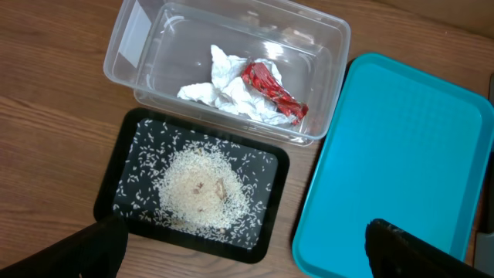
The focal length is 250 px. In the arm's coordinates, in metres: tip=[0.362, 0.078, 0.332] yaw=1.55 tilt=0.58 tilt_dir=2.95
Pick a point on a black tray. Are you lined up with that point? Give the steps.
Black tray: at (141, 120)
Where the gripper would land: (225, 181)
Gap right in the image ≈ -0.143 m
Gap up in the image ≈ 0.102 m
Image right, in the arm's axes = (cos(yaw), sin(yaw)) = (cos(1.55), sin(1.55)) = (0.021, 1.000)
Image up, in the arm's axes = (-sin(yaw), cos(yaw)) = (-1.000, 0.021)
Move = gap right × image right + gap up × image up = -0.143 × (0.021, 1.000) + 0.102 × (-1.000, 0.021) = (-0.105, -0.141) m
Target = tip + move = (0.362, 0.078) + (-0.105, -0.141) = (0.257, -0.063) m
Length of the move = √((-0.105)² + (-0.141)²) = 0.176 m
Lined up (within 0.02 m)? 0.176 ≥ 0.02, so no
